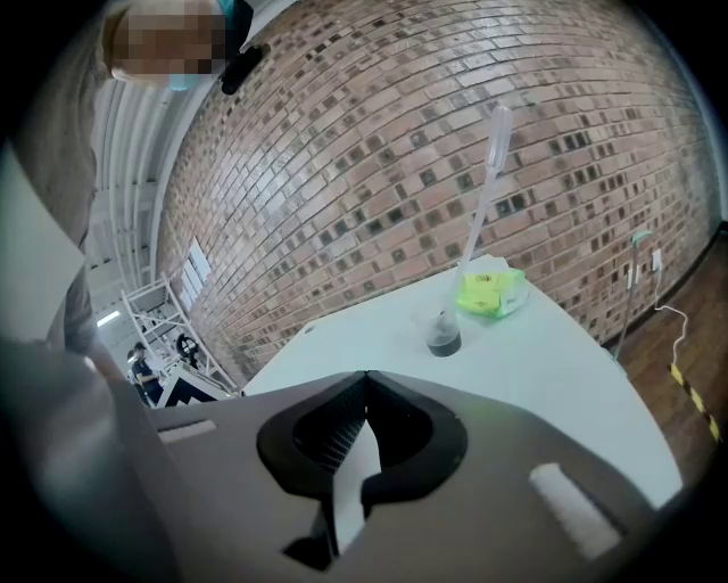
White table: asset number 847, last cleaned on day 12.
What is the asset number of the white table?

847

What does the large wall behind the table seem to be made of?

It seems to be made of bricks in mixed reddish and dark shades.

How distant is the cup located at 443,335 from the packet located at 490,290, in millimeters? No need to be exact. Number only.

123

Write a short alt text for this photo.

Gripper view of a white table by a wall

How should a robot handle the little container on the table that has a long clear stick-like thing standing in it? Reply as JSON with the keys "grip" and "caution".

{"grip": "hold the container gently by its sides and keep it upright", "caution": "the tall item could make it tip over, so move slowly"}

